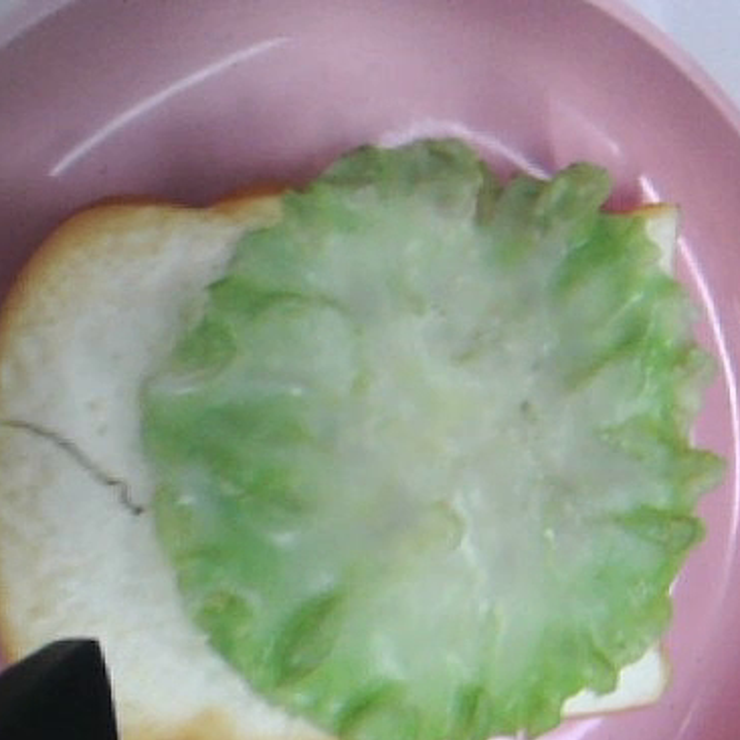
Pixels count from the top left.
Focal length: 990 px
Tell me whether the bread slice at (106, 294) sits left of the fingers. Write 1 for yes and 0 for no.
1
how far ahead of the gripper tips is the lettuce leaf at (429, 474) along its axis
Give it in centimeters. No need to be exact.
6cm
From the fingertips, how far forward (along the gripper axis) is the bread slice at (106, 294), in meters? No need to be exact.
0.05m
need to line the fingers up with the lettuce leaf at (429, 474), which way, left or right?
left
